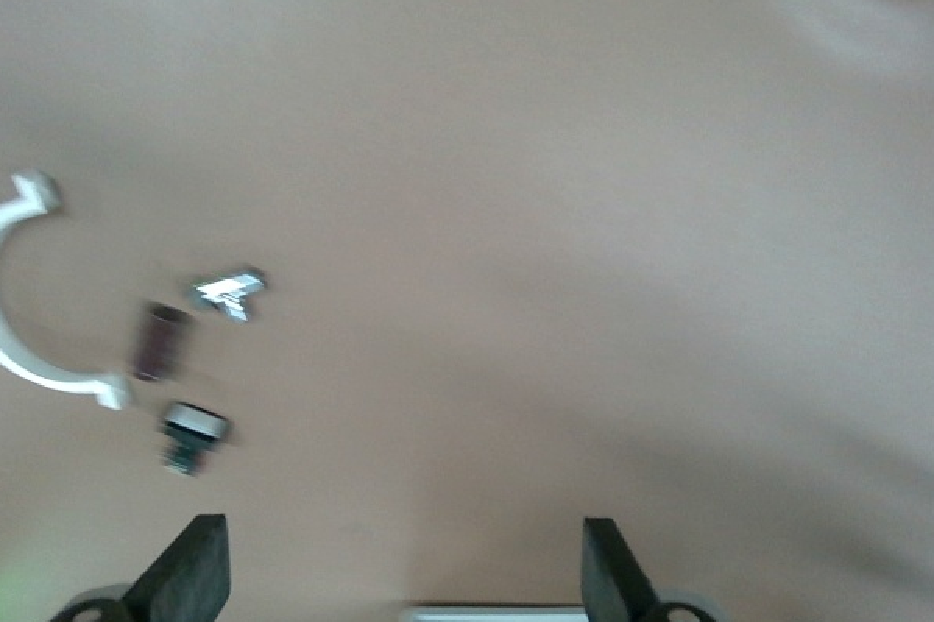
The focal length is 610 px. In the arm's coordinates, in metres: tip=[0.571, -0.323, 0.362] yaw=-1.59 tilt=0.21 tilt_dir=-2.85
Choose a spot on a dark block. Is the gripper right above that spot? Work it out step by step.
Dark block: at (159, 343)
Where the gripper would land: (403, 275)
Gap right in the picture ≈ -0.205 m
Gap up in the picture ≈ -0.048 m
Picture right, in the arm's axes = (cos(yaw), sin(yaw)) = (cos(-1.59), sin(-1.59)) = (-0.019, -1.000)
Picture up, in the arm's axes = (-sin(yaw), cos(yaw)) = (1.000, -0.019)
Move = gap right * picture right + gap up * picture up = -0.205 * (-0.019, -1.000) + (-0.048) * (1.000, -0.019) = (-0.044, 0.206) m
Target = tip + move = (0.571, -0.323) + (-0.044, 0.206) = (0.527, -0.117) m
Length of the move = sqrt((-0.044)^2 + 0.206^2) = 0.211 m
Lined up (within 0.02 m)? 0.211 >= 0.02, so no
